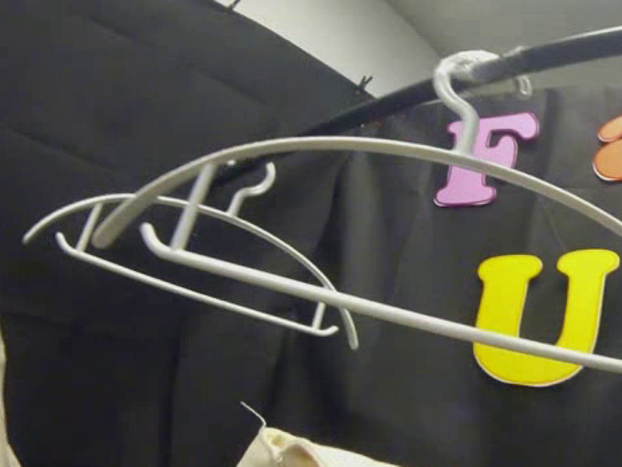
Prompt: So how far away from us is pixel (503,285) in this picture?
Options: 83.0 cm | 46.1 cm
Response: 83.0 cm

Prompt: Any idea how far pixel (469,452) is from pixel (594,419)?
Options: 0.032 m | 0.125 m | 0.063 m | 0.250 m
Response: 0.250 m

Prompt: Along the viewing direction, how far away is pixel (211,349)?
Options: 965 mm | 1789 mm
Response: 965 mm

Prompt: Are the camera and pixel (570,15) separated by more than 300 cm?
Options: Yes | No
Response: No

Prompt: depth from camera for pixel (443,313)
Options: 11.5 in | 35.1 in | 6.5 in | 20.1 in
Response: 35.1 in

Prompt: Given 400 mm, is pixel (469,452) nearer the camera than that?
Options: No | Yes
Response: No

